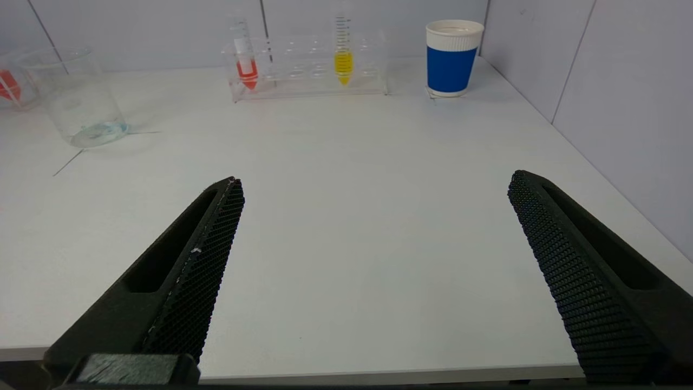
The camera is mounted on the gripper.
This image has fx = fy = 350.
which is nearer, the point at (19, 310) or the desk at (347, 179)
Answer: the point at (19, 310)
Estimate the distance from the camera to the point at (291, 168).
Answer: 39 cm
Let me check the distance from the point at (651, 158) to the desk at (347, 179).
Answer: 27 cm
